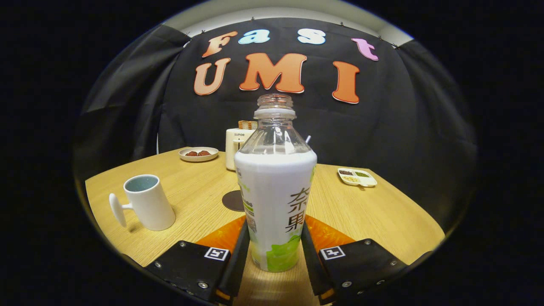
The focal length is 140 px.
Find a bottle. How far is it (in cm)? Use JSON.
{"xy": [275, 187], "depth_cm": 8.0}
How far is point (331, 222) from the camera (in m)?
0.226
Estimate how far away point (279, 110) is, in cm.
8.9
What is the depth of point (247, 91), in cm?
60.7
